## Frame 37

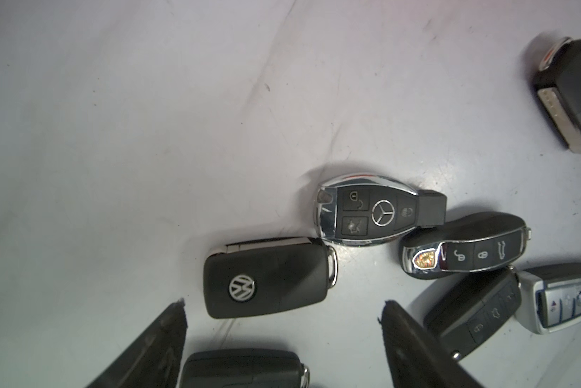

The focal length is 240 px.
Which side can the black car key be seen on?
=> right
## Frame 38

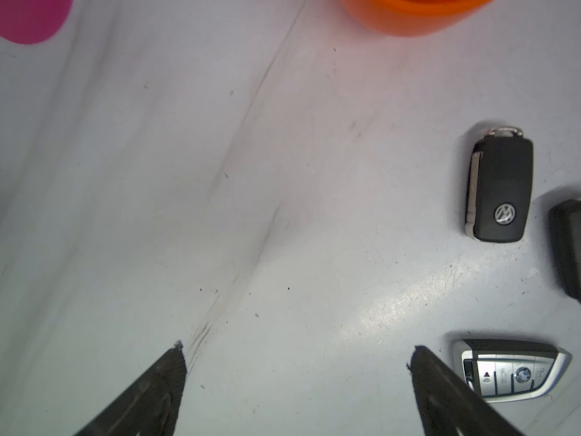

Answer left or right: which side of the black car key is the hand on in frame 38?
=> left
